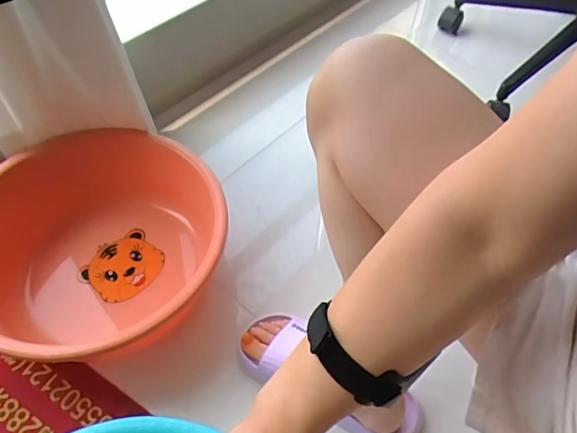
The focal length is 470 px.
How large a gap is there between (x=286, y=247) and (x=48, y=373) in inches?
44.25

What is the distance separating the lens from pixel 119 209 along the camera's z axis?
0.807 meters

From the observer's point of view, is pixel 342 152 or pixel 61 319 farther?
pixel 61 319

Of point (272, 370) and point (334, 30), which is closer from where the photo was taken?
point (272, 370)

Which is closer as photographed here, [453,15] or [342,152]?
[342,152]

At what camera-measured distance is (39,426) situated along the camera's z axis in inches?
23.29

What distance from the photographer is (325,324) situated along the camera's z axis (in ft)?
1.084

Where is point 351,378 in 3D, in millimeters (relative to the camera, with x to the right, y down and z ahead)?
(43, 111, 318)

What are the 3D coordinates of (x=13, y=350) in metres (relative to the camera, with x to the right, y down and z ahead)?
(-0.315, 0.153, 0.529)

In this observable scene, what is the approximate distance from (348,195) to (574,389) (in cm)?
22.4

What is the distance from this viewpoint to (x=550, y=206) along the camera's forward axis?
0.246 m

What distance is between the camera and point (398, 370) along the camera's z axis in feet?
1.050

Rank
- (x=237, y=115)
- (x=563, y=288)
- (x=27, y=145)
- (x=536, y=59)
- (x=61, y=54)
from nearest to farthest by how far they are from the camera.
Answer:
(x=563, y=288)
(x=61, y=54)
(x=27, y=145)
(x=536, y=59)
(x=237, y=115)

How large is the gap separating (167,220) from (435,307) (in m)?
0.569

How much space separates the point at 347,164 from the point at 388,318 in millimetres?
154

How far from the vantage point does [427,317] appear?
0.981 ft

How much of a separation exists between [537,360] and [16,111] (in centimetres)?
69.5

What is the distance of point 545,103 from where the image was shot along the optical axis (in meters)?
0.237

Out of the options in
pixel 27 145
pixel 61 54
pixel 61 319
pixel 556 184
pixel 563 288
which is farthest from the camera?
pixel 61 319

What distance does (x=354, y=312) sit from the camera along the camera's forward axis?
0.313m

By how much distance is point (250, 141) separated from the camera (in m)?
1.362

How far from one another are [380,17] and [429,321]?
5.854ft

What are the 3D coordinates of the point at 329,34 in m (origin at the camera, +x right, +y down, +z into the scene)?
(0.121, -0.539, 1.381)
